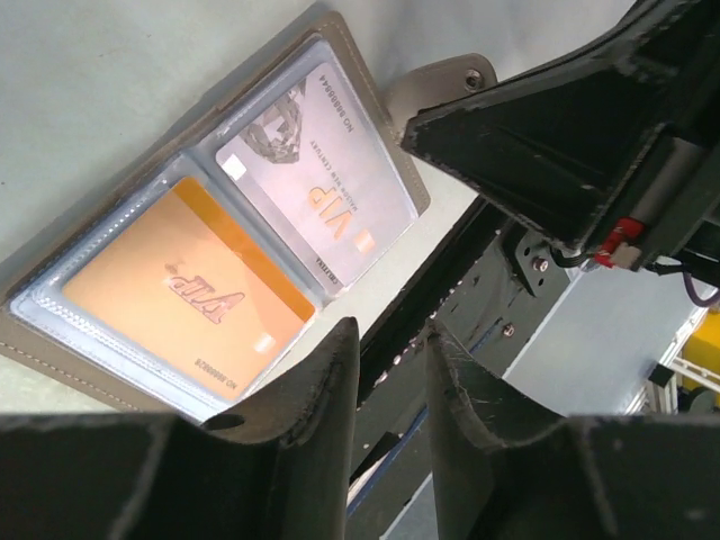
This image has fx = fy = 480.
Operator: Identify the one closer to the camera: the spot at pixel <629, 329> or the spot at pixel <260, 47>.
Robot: spot at pixel <260, 47>
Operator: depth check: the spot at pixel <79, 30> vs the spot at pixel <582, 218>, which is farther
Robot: spot at pixel <582, 218>
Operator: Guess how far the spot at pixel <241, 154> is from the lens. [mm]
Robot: 172
